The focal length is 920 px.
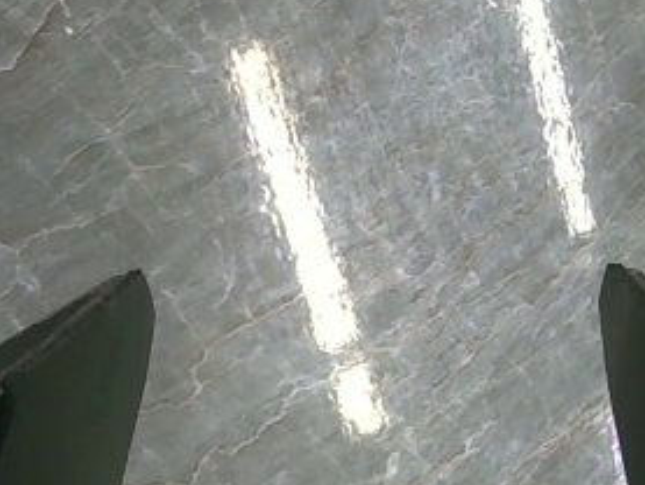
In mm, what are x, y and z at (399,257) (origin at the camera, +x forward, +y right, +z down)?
(320, 27, 5)

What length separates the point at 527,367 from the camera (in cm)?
35.1

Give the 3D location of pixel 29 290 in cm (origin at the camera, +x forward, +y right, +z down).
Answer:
(27.6, -8.6, 1.4)

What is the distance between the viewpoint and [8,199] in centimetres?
26.8

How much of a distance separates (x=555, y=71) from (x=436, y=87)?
0.05 metres

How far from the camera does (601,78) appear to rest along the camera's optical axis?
13.25 inches

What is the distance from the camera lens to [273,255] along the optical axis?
302 millimetres

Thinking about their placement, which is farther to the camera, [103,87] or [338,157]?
[338,157]

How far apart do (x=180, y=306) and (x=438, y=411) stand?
0.11 m

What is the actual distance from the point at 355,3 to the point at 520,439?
0.18m

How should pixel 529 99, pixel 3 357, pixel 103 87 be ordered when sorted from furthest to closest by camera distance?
pixel 529 99, pixel 103 87, pixel 3 357

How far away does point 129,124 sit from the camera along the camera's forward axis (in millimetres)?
276

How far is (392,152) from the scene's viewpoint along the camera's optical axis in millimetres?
311

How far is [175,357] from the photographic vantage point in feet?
0.98

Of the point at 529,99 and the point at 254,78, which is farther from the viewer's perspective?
the point at 529,99

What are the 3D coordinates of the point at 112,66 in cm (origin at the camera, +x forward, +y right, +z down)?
(27.1, -6.2, -5.2)

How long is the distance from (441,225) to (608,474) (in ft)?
0.46

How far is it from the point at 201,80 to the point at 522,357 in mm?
163

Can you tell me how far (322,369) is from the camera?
1.042 feet

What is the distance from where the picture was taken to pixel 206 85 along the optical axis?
0.926 feet

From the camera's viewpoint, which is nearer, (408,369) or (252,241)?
(252,241)

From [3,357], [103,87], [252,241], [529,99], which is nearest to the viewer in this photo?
[3,357]

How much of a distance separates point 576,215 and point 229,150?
5.52 inches
